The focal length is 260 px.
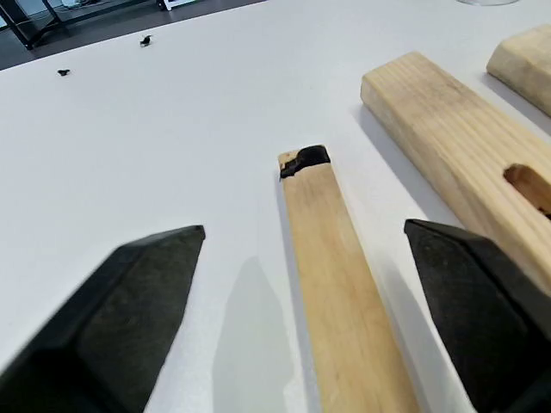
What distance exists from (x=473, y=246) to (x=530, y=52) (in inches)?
7.55

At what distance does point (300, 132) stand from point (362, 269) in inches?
4.78

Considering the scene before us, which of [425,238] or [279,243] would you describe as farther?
[279,243]

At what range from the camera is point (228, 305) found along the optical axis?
0.13 metres

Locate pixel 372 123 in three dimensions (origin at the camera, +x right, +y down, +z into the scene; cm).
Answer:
(6.4, -6.8, 18.2)

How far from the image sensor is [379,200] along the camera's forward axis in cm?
14.9

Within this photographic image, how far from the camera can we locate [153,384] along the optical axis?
0.07 meters

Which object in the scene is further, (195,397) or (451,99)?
(451,99)

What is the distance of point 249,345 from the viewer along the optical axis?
115mm

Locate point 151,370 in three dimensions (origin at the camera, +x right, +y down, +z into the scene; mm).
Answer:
(-33, 38, 66)

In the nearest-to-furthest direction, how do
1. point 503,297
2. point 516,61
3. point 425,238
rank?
point 503,297, point 425,238, point 516,61

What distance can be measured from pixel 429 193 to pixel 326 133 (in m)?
0.08

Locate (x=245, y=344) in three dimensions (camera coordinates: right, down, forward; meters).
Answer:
(-0.016, 0.055, 0.115)

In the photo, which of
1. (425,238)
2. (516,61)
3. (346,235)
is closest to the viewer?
(425,238)

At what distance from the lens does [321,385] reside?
0.09 meters

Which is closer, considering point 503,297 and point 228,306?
point 503,297

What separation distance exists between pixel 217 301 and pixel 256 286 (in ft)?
0.07

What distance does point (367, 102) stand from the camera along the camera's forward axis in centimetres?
18.3

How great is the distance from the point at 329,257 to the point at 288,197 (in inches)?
1.54

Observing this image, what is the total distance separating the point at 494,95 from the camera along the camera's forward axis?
0.599 ft

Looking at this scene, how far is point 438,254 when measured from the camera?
7.7 centimetres

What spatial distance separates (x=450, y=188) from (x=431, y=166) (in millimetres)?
16

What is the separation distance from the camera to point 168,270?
2.96 inches
